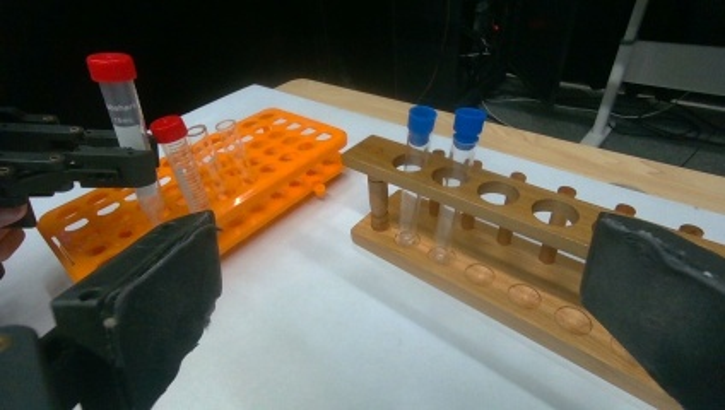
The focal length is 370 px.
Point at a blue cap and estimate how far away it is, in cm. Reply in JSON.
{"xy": [421, 115], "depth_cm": 22.0}
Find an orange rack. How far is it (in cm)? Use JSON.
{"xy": [94, 226], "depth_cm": 27.8}
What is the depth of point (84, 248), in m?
0.258
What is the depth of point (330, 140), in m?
0.350
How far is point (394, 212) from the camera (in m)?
0.312
